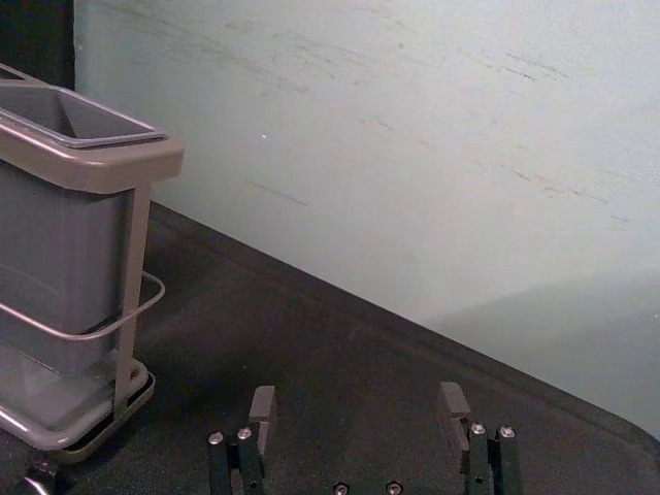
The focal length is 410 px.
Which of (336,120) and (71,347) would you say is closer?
(71,347)

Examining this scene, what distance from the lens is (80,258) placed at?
164 millimetres

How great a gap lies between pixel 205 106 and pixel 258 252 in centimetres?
41.2

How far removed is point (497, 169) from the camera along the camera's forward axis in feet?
2.014

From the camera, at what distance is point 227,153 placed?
0.748 metres

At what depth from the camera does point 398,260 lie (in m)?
0.719

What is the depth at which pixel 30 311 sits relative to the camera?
182 millimetres

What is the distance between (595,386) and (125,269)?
777 millimetres

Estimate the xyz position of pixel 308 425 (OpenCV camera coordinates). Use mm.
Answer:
(-14, 120, 275)

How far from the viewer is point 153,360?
0.285 meters

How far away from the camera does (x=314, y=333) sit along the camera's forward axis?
35.7 centimetres

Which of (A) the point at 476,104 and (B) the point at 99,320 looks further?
(A) the point at 476,104

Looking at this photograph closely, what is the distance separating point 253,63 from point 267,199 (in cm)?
23.3

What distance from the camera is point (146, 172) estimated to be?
0.161 meters

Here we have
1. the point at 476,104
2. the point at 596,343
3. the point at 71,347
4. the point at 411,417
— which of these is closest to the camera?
the point at 71,347

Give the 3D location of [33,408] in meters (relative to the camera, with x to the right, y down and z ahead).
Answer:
(-0.152, 0.083, 0.207)

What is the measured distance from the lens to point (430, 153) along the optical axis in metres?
0.637

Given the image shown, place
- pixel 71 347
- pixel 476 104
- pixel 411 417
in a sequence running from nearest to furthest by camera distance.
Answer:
pixel 71 347, pixel 411 417, pixel 476 104

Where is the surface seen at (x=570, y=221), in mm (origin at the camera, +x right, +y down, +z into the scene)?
(364, -41, 608)

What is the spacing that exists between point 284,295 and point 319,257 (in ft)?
1.243

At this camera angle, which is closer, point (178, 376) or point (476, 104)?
point (178, 376)

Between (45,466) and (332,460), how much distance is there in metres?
0.159

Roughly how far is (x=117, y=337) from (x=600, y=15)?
64.3 centimetres
